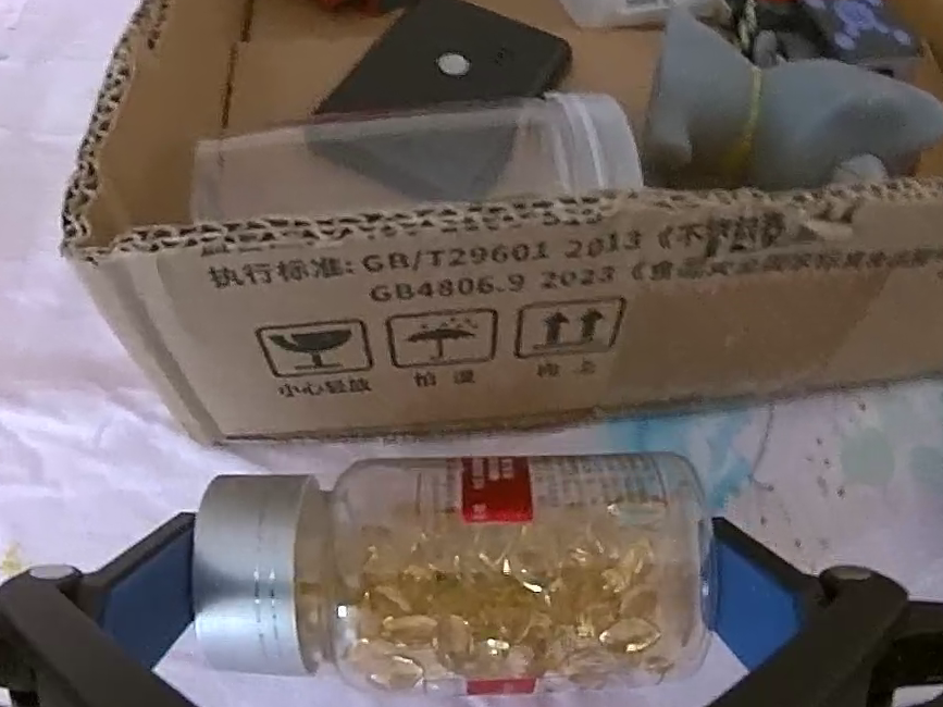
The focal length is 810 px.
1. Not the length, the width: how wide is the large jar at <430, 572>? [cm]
around 4.1cm
